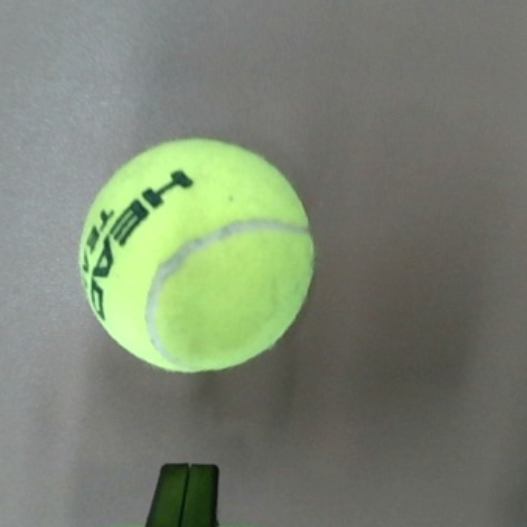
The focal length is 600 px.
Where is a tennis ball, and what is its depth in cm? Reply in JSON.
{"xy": [198, 247], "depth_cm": 14.6}
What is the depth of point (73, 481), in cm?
20.6
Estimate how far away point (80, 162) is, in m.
0.196
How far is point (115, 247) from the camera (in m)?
0.151
